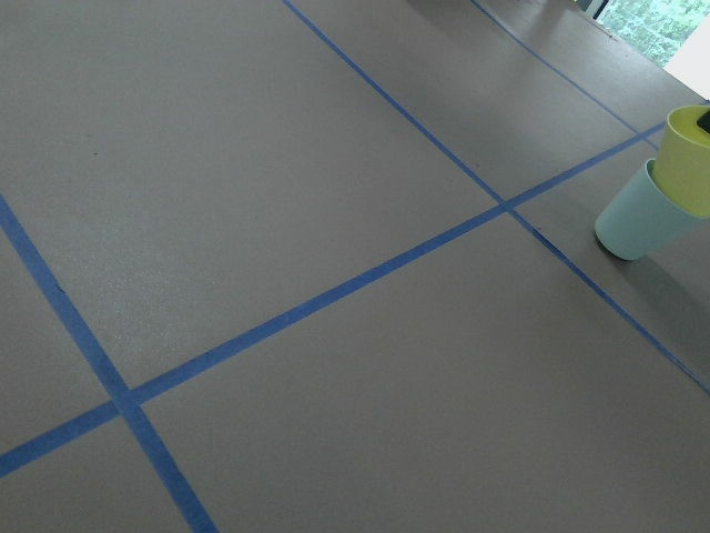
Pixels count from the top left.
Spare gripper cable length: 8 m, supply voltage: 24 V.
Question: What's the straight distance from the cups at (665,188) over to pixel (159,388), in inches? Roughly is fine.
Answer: 18 inches.

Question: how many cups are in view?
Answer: two

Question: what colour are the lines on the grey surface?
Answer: blue

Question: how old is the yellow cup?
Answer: I can't tell the cup's age from the photo.

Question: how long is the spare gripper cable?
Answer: The spare gripper cable is 8 m long.

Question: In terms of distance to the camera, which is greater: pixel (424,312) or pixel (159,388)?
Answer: Pixel (424,312).

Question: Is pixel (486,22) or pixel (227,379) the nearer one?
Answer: Pixel (227,379).

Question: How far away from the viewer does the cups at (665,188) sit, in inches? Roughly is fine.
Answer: 18 inches.

